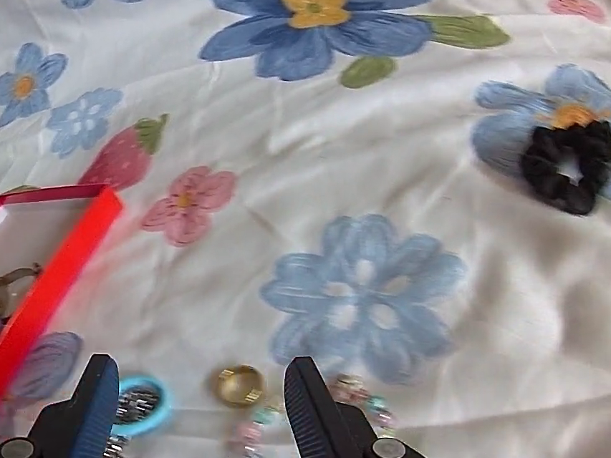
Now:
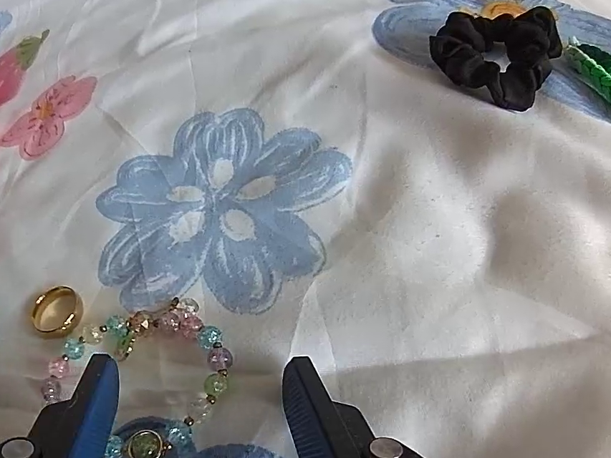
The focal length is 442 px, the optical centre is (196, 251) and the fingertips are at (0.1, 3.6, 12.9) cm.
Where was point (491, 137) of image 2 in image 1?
[565, 240]
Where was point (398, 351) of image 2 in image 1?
[504, 406]
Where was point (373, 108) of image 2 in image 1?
[478, 217]
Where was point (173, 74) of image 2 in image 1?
[310, 178]
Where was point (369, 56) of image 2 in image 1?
[472, 170]
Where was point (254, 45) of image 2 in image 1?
[378, 155]
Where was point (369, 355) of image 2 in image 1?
[486, 410]
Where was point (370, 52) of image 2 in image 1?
[473, 165]
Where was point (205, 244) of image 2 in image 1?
[361, 332]
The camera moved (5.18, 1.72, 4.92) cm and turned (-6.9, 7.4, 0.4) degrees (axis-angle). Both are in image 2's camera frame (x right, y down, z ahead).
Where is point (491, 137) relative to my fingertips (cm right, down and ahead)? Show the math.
In image 1: (565, 240)
Lens distortion: too large to triangulate
Estimated depth ≈ 14.7 cm
Right of the camera ≈ 12.1 cm
Down from the camera ≈ -4.6 cm
Offset = (right, down, depth) - fingertips = (12.1, -4.6, 14.7) - (0.1, 3.6, 12.9) = (12.0, -8.2, 1.8) cm
Between the fingers? no
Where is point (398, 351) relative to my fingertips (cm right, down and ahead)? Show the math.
In image 1: (504, 406)
Lens distortion: too large to triangulate
Estimated depth ≈ 12.1 cm
Right of the camera ≈ 6.1 cm
Down from the camera ≈ 3.0 cm
Offset = (right, down, depth) - fingertips = (6.1, 3.0, 12.1) - (0.1, 3.6, 12.9) = (6.0, -0.6, -0.8) cm
Between the fingers? no
